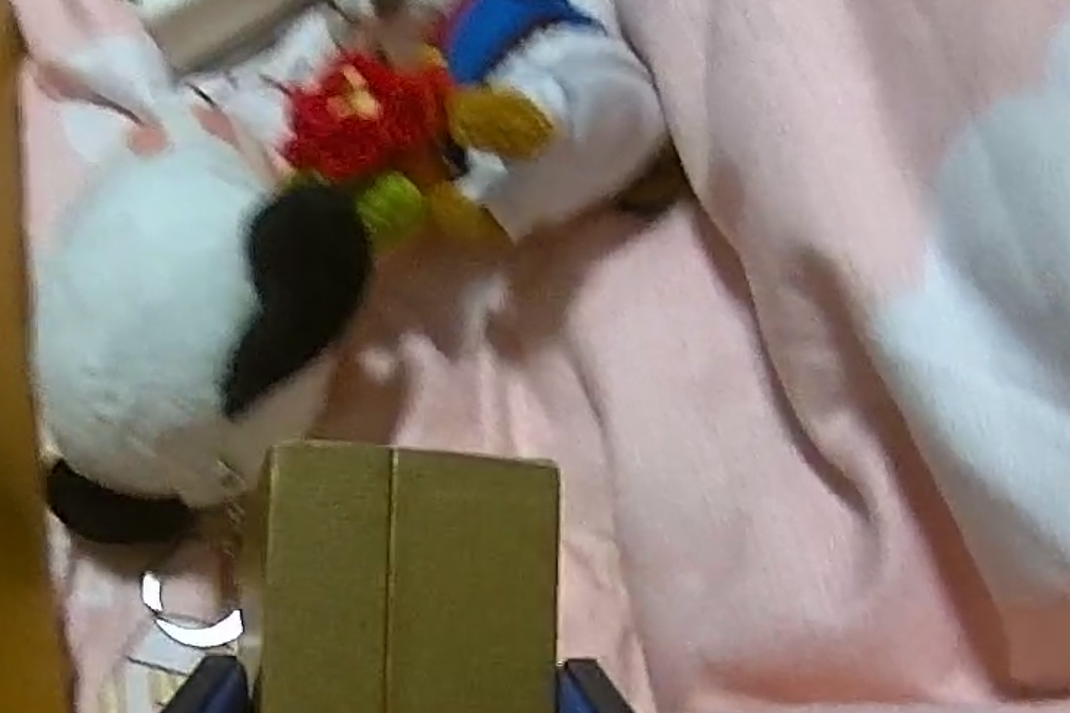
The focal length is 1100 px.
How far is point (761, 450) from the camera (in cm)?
22.6
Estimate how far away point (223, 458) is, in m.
0.260
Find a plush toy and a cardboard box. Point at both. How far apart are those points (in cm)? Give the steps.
Plush toy: at (198, 293), depth ≈ 24.3 cm
Cardboard box: at (401, 577), depth ≈ 13.9 cm
Difference across the image ≈ 6.8 cm
Depth difference = 24.3 − 13.9 = 10.4 cm
Distance = √(difference across the image² + depth difference²) = √(6.8² + 10.4²) = 12.4 cm
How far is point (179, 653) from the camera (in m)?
0.284
